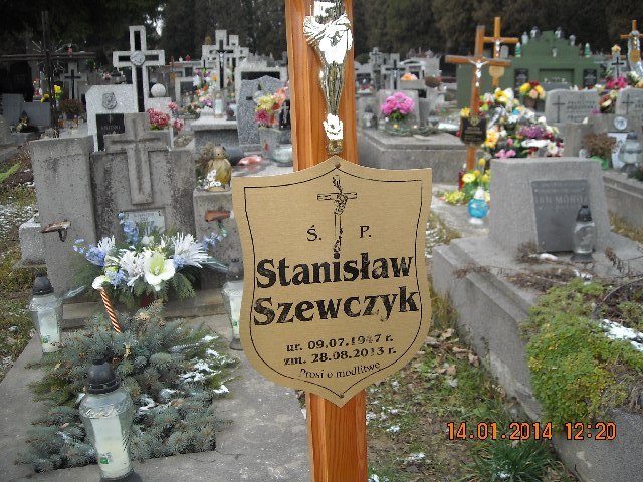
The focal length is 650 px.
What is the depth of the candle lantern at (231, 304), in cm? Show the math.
Edge pixels: (233, 258), (232, 349)
Physical span ≈ 31.5 cm
Apparent span = √((233 - 232)² + (349 - 258)²) = 91 px
Depth = focal length × physical span / apparent span = 650 × 31.5 / 91 = 225.0 cm
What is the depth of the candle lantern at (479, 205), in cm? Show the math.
Edge pixels: (478, 186), (478, 224)
Physical span ≈ 28.4 cm
Apparent span = 224 - 186 = 38 px
Depth = focal length × physical span / apparent span = 650 × 28.4 / 38 = 485.8 cm
